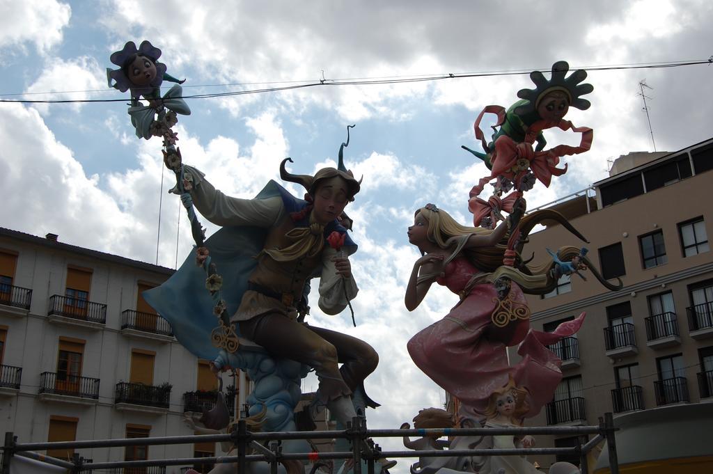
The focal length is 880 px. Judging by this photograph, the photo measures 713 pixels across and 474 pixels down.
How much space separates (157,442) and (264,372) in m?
2.91

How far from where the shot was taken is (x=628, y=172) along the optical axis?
28.5 m

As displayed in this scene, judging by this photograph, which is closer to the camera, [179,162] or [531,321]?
[179,162]

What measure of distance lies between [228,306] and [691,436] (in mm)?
4789

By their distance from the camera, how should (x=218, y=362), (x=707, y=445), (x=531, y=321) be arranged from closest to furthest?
(x=707, y=445), (x=218, y=362), (x=531, y=321)

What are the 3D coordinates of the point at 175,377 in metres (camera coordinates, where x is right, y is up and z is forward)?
(-5.68, -4.42, 27.50)

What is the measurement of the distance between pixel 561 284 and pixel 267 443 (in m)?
22.1

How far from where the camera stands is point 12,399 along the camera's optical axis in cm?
2416

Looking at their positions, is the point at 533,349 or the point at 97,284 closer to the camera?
the point at 533,349

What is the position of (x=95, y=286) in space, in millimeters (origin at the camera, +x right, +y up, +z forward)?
(-8127, -1537, 27203)

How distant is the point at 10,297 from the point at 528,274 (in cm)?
2029

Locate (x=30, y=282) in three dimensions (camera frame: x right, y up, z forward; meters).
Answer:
(-9.66, -1.36, 25.91)

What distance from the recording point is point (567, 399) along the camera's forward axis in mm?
26750

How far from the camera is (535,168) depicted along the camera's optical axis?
9.25 m

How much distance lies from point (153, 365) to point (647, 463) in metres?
23.4

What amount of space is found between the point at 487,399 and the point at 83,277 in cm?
2141

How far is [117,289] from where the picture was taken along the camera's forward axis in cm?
2761

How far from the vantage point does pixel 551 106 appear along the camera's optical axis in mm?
8977

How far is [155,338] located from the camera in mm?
27359

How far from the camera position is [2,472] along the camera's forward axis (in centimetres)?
587

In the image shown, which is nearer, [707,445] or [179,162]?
[707,445]

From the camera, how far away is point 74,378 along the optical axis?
25.5m

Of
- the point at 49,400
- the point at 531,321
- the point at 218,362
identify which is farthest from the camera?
the point at 531,321
